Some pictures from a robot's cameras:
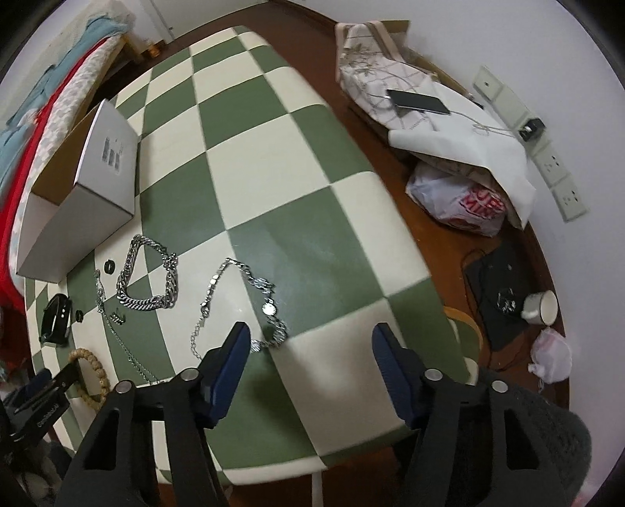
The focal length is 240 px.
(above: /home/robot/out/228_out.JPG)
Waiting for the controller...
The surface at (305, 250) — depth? 14.7 cm
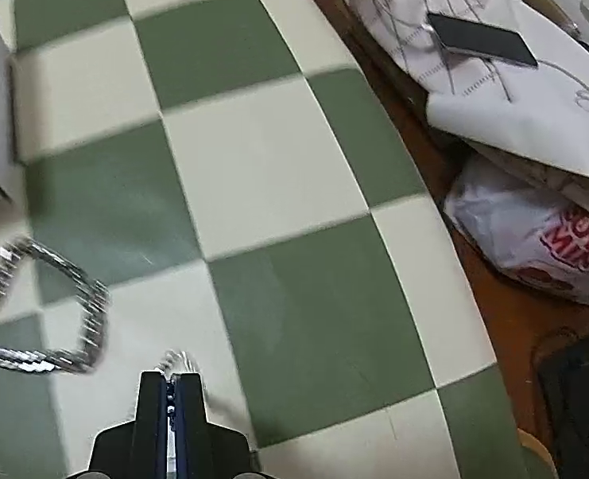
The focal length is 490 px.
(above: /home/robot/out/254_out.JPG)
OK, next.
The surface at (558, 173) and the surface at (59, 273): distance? 52.9 cm
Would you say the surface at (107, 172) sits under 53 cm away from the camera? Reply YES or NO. YES
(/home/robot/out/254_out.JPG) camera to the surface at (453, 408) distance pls 18.8 cm
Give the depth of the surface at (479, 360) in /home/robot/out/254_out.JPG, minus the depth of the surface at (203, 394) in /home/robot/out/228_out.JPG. 12.7 cm
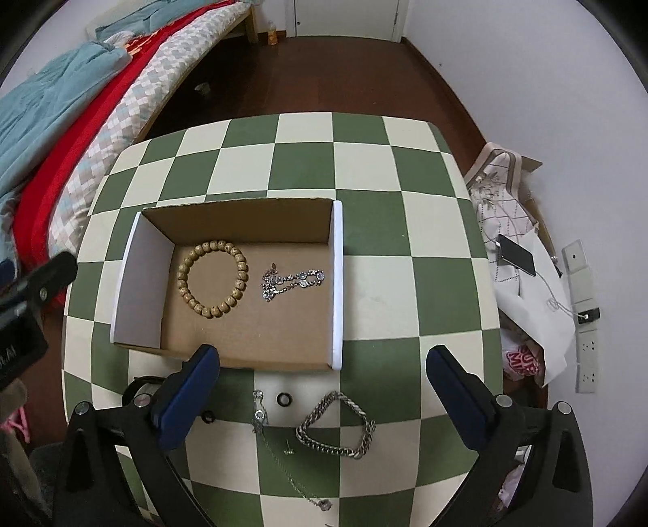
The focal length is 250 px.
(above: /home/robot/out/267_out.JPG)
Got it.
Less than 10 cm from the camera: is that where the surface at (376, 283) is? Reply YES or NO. NO
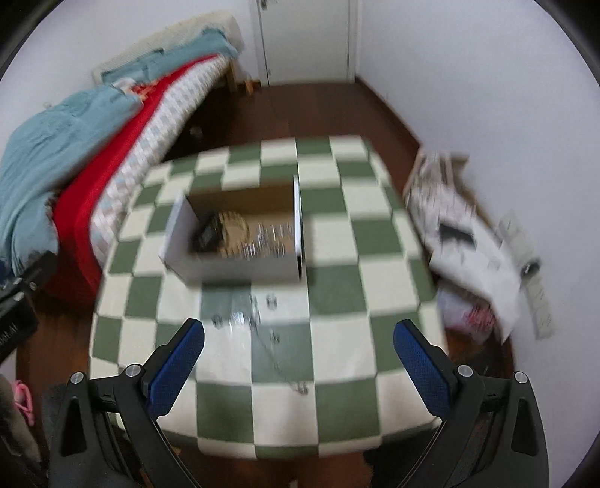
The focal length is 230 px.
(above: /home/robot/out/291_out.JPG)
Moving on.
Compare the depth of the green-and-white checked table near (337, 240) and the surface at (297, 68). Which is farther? the surface at (297, 68)
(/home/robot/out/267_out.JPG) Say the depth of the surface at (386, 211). 26.0 cm
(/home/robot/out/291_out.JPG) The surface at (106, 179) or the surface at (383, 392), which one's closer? the surface at (383, 392)
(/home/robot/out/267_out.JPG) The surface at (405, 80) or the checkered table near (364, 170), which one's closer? the checkered table near (364, 170)
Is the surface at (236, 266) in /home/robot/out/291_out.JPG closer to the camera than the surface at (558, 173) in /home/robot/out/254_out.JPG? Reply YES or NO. YES
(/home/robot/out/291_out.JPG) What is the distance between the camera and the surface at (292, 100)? 157.9 cm
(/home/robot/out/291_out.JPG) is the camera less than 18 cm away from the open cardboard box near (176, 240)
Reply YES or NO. NO
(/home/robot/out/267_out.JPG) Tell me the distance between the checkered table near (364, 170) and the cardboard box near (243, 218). 15.9 cm
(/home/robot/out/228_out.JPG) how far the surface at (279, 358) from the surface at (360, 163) 13.9 cm
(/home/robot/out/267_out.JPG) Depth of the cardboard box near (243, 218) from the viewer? 20.4 cm
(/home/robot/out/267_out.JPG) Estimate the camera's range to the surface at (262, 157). 28.2 cm
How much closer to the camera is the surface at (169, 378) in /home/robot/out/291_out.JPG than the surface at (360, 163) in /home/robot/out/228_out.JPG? 8.7 cm
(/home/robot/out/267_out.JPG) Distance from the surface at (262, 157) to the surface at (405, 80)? 141.2 cm
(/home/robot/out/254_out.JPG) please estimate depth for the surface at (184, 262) 20.4 cm
